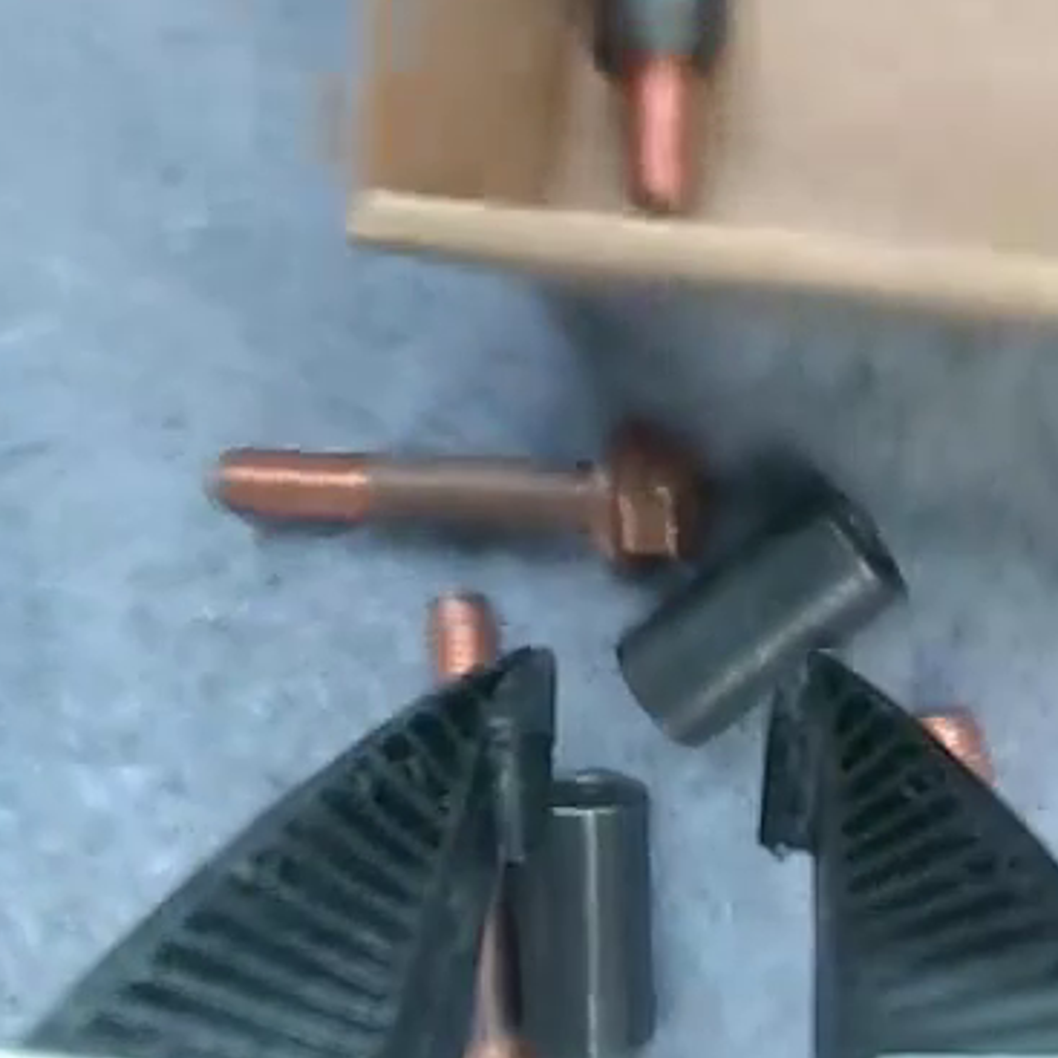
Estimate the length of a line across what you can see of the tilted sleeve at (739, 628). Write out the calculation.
Real span ~ 3.7 cm
Endpoints: (641, 700), (877, 530)
Span in pixels = sqrt((877 - 641)**2 + (700 - 530)**2) = 291 px
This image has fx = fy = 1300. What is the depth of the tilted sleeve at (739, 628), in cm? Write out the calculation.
Distance from the camera = focal length * real span / span in pixels = 1300 * 3.7 / 291 = 16.5 cm
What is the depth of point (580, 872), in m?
0.169
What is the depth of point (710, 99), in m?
0.173
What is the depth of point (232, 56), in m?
0.199
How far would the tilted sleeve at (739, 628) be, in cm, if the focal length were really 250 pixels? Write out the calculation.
Distance from the camera = focal length * real span / span in pixels = 250 * 3.7 / 291 = 3.2 cm
